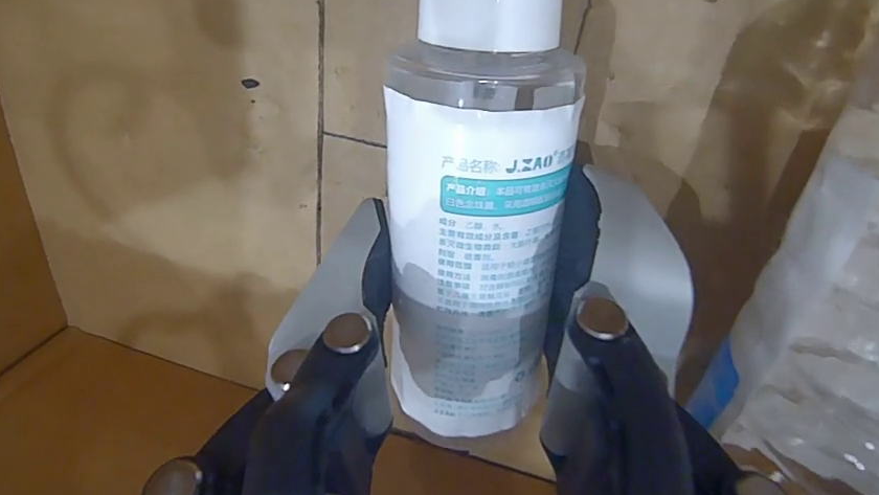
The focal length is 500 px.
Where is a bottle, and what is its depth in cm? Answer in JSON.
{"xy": [486, 93], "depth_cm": 8.6}
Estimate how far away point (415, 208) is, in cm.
10.4
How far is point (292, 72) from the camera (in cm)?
13.0
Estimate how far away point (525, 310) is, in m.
0.111
